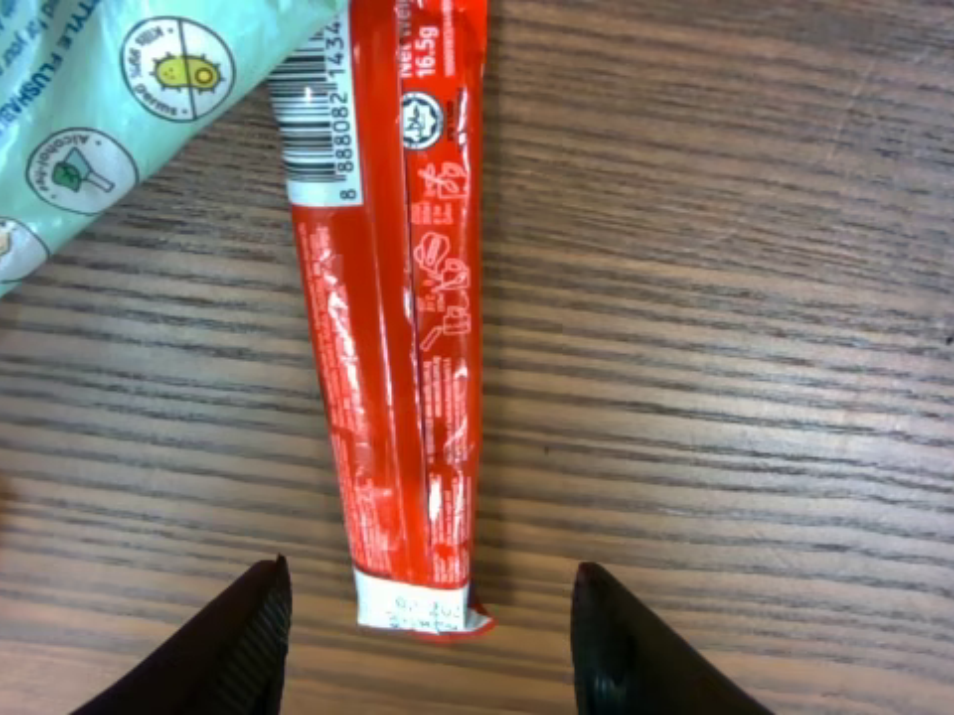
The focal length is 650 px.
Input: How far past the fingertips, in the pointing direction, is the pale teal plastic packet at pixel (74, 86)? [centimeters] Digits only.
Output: 0.7
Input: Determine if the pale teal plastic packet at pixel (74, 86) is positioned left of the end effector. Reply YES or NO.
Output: YES.
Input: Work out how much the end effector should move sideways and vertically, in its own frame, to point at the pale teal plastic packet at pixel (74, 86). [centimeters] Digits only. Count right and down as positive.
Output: (-4.0, -6.9)
